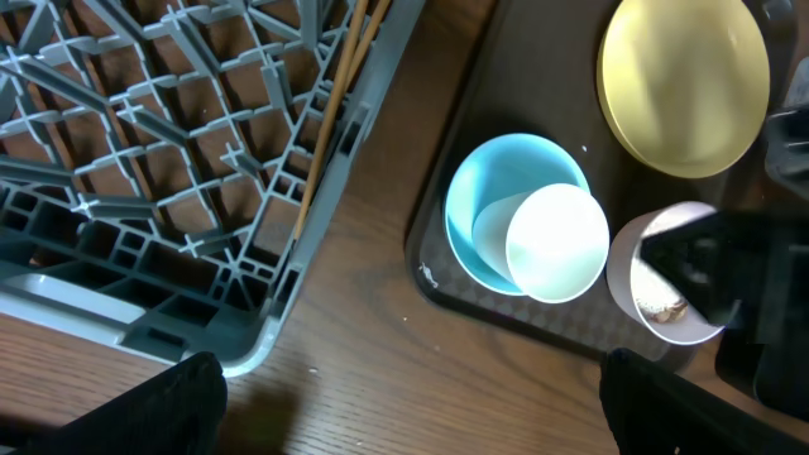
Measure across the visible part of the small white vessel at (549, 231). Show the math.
Actual size ≈ 7.5 cm
Opposite edges: (510, 279), (585, 190)
Apparent size = √((585 - 510)² + (279 - 190)²) = 116 px
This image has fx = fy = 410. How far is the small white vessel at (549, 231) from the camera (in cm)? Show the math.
Depth = focal length · actual size / apparent size = 410 · 7.5 / 116 = 26.5 cm
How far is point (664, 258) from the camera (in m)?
0.264
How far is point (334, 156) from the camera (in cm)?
22.2
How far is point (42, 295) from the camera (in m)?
0.215
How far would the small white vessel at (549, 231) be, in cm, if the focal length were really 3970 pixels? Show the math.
Depth = focal length · actual size / apparent size = 3970 · 7.5 / 116 = 256.7 cm
